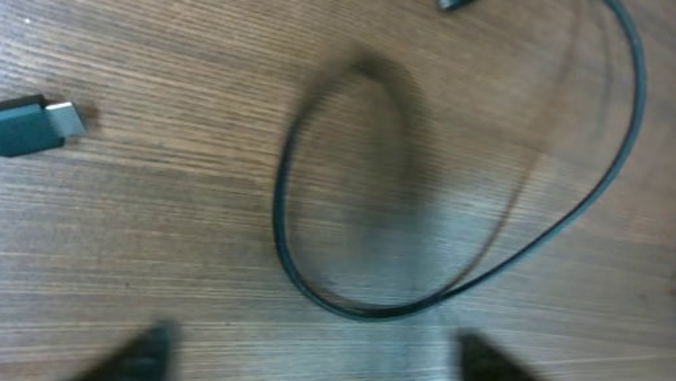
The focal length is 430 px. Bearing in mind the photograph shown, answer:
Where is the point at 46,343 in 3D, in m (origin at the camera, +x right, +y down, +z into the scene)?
(-0.136, 0.072, 0.191)

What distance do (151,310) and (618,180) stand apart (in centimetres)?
34.7

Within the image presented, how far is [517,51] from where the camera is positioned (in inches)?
10.27

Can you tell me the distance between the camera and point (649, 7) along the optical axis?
0.979 feet

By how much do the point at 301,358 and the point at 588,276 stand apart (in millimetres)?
256

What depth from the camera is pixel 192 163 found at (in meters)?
0.197

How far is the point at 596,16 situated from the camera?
28.0cm

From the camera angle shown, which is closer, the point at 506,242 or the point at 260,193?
the point at 260,193

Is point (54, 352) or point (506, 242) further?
point (506, 242)

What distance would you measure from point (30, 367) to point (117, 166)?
0.344ft

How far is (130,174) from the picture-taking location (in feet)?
0.612

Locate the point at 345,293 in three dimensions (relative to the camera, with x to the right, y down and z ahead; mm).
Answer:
(4, 62, 258)

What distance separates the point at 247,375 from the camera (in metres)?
0.244

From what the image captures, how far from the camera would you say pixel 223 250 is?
21.6 cm

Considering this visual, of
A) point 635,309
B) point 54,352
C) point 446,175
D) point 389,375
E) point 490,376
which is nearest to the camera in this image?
point 490,376

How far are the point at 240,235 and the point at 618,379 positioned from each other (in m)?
0.435

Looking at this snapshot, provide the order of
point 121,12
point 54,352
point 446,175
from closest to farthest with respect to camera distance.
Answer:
point 121,12 → point 54,352 → point 446,175

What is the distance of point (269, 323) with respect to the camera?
24.1 centimetres

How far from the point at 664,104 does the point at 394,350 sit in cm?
28.1

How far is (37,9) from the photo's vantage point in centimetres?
15.6

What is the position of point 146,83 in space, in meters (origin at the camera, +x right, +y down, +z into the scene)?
(-0.082, -0.046, 0.179)

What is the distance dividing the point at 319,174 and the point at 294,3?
3.31 inches

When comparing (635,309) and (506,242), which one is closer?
(506,242)
